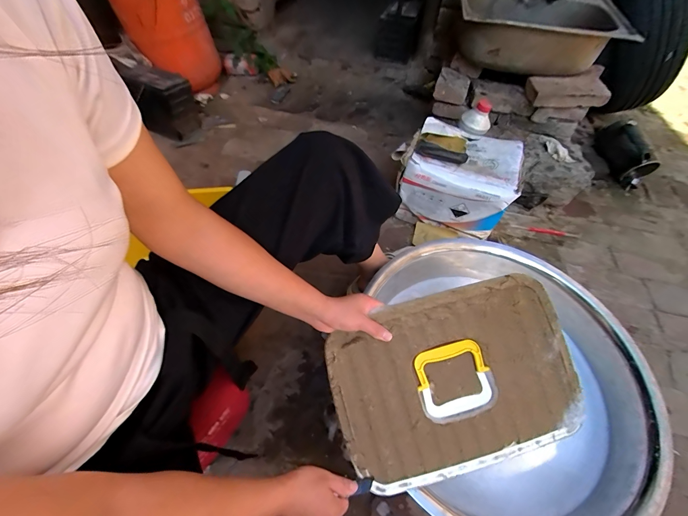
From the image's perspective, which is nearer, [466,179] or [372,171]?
[372,171]

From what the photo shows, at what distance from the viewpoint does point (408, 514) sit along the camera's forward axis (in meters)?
0.607

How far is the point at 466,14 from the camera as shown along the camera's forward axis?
958 millimetres

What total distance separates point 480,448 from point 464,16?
44.88 inches

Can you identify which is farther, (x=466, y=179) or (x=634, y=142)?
(x=634, y=142)

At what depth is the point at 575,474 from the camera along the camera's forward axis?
1.995 ft

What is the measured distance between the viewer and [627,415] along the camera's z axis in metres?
0.620

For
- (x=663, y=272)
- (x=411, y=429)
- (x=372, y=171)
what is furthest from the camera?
(x=663, y=272)

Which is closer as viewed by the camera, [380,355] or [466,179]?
[380,355]

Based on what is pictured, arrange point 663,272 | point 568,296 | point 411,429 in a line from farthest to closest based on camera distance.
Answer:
point 663,272 → point 568,296 → point 411,429

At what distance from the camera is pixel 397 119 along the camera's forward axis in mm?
1458

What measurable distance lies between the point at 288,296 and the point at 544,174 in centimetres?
99.5

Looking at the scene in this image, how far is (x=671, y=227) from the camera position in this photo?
114.5 centimetres

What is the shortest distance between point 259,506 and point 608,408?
0.697m

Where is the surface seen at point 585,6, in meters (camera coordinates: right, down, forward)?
(0.835, -0.869, 1.104)

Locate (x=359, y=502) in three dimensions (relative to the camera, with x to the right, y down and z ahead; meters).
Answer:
(0.029, 0.469, 0.614)

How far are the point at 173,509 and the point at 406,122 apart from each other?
149.2 cm

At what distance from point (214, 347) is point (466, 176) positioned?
2.523 feet

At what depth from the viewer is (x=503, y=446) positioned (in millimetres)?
494

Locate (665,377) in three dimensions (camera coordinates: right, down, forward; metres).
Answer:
(0.826, 0.307, 0.821)

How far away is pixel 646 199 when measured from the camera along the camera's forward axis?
48.19 inches

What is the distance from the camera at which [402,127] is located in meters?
1.430

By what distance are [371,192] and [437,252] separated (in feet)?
0.946
